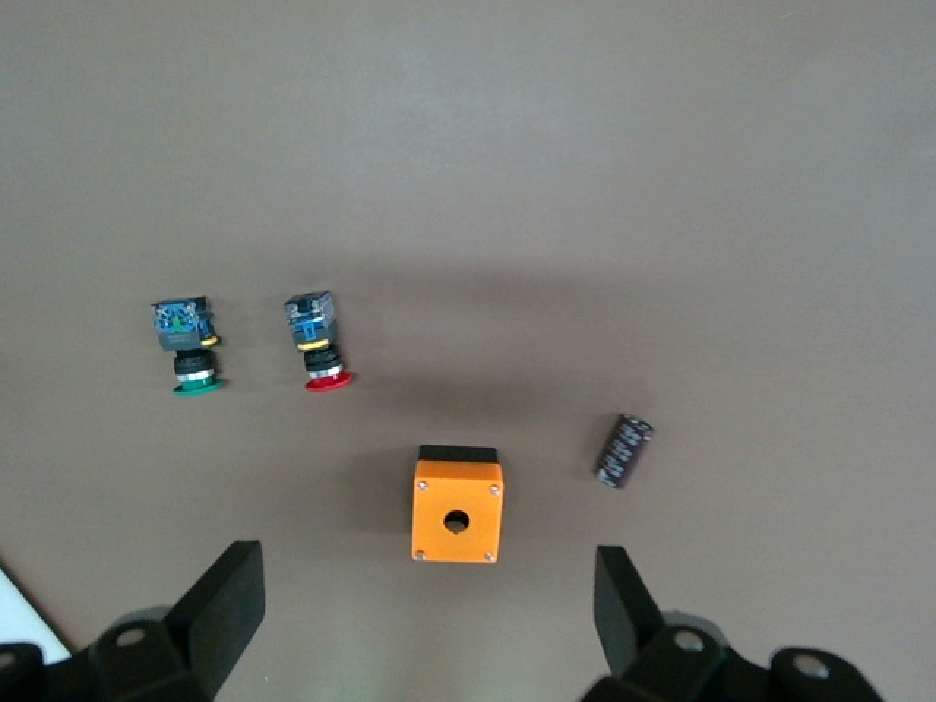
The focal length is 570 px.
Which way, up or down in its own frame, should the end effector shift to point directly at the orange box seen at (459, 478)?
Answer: down
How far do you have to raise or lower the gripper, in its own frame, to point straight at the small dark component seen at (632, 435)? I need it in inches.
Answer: down by 2
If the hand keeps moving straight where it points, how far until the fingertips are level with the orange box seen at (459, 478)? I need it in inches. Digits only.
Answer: 11
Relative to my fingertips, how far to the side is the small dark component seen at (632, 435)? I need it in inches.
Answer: right by 6
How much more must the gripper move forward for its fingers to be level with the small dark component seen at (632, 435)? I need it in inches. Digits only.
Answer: 13
